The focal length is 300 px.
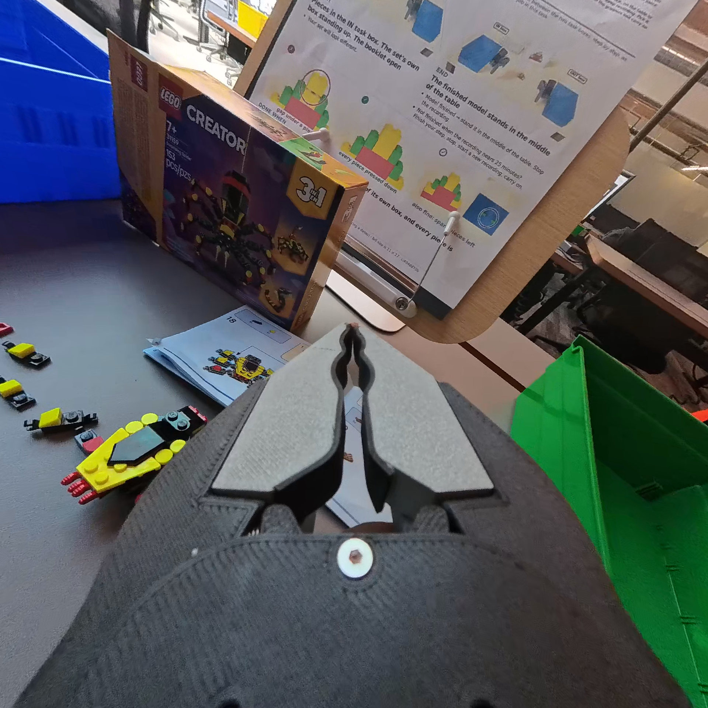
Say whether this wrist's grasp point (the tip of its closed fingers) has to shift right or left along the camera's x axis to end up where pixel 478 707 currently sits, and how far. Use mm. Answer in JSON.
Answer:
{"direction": "right", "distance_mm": 16}

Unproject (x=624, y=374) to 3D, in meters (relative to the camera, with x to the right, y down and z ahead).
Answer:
(0.288, 0.022, 0.317)

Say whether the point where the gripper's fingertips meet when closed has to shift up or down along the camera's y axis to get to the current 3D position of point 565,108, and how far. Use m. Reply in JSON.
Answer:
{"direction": "up", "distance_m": 0.184}

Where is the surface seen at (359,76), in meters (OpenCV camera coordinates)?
(0.005, -0.251, 0.268)

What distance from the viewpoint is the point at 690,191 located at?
4.807 meters

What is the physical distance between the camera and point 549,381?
1.056 feet

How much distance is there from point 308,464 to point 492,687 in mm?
45

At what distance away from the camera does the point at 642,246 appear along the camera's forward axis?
2499mm

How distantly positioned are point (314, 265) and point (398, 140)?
14.7cm

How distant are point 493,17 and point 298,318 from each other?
0.297 meters

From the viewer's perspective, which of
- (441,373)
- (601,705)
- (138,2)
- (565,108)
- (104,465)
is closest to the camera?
(601,705)

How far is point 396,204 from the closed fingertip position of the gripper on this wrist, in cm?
18.0

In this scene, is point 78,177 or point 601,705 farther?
point 78,177

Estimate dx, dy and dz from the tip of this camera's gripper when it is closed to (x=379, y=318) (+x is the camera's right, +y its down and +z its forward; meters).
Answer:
(0.032, -0.030, 0.210)

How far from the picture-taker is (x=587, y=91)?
23.7cm

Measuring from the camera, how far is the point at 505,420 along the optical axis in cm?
34.1

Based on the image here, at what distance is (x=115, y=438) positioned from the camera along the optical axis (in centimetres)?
15.4

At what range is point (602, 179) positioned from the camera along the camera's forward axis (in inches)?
9.56

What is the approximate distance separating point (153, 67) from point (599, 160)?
338mm

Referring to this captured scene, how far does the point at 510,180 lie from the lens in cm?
25.5

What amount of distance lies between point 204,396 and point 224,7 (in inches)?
221.27

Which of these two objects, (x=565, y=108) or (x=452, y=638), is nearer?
(x=452, y=638)

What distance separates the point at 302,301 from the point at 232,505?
0.702 ft

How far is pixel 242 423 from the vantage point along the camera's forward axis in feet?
0.262

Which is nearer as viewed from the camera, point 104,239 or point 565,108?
point 565,108

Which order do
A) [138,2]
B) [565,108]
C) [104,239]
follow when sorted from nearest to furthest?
[565,108], [104,239], [138,2]

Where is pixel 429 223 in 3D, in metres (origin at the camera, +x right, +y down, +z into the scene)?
(0.069, -0.120, 0.273)
